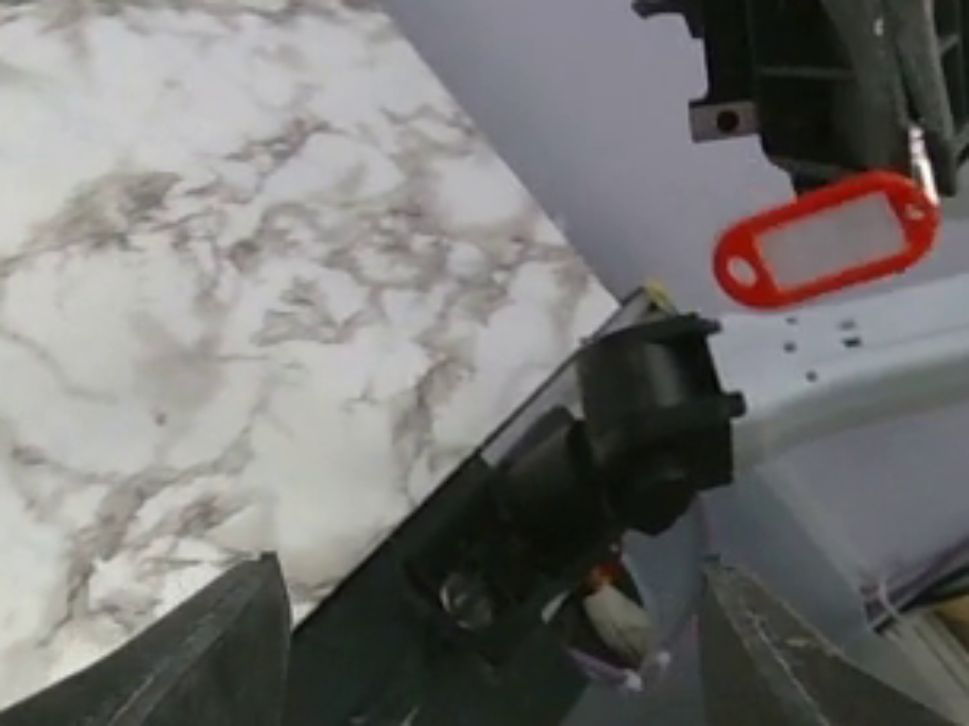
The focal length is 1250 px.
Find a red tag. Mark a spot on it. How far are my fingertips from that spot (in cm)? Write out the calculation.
Where the fingertips would meet: at (490, 593), depth ≈ 14.9 cm
Red tag: at (859, 230), depth ≈ 24.6 cm
Ahead = object depth - fingertip depth = 24.6 - 14.9 = 9.7 cm
Right of the fingertips ≈ 6.8 cm
Down from the fingertips ≈ -5.9 cm
Total distance = √(ahead² + right² + down²) = √(9.7² + 6.8² + (-5.9)²) = 13.2 cm
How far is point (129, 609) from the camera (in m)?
0.490
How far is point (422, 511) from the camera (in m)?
0.643
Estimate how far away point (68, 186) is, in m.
0.582
